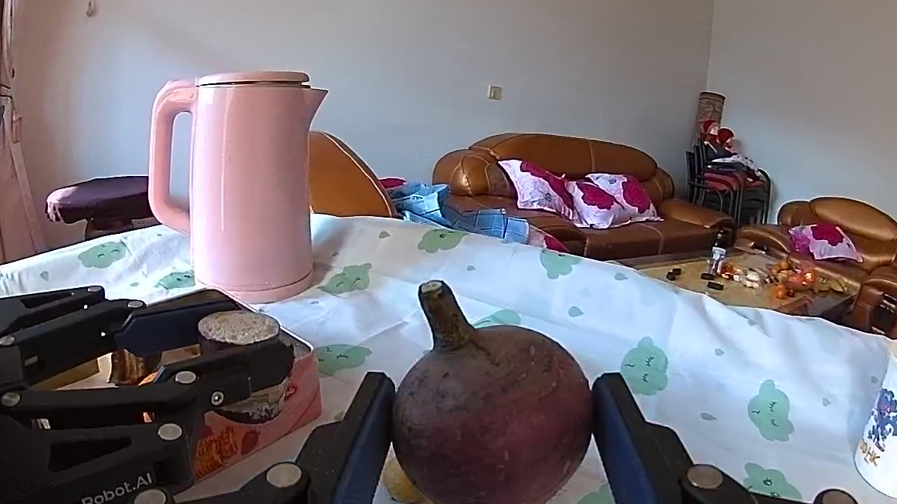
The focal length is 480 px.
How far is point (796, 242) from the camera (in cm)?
283.2
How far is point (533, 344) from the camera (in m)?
0.11
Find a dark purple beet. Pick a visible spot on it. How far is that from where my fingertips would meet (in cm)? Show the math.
Where the fingertips would meet: at (494, 391), depth: about 12.9 cm
Dark purple beet: at (491, 421), depth: about 9.2 cm
Ahead = object depth - fingertip depth = 9.2 - 12.9 = -3.7 cm
Right of the fingertips: about -0.1 cm
Down from the fingertips: about -0.4 cm
Straight-line distance = sqrt(ahead^2 + right^2 + down^2) = sqrt((-3.7)^2 + (-0.1)^2 + (-0.4)^2) = 3.7 cm
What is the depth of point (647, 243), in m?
2.66
